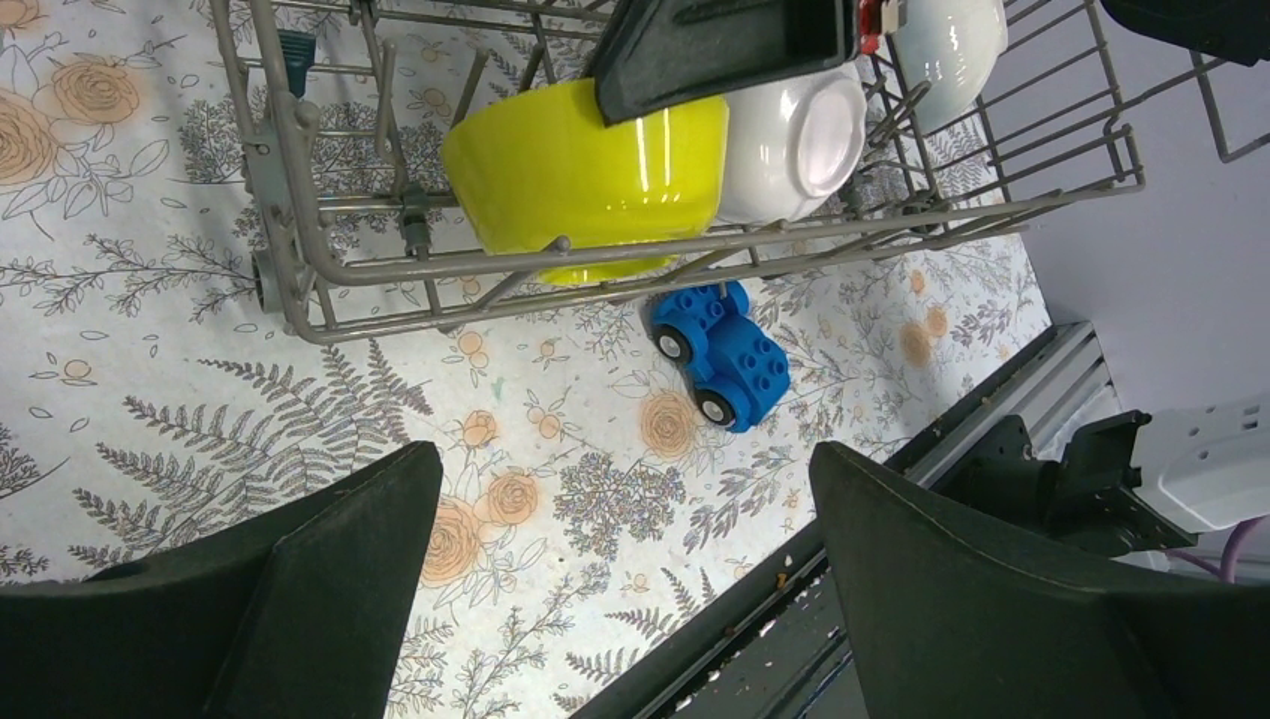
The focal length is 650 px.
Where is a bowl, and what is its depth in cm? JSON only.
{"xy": [557, 176], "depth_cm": 21.1}
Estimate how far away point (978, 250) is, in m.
0.60
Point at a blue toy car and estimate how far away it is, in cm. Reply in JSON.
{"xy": [707, 337], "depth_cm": 38.3}
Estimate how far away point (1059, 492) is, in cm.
44.3
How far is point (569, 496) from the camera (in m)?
0.35
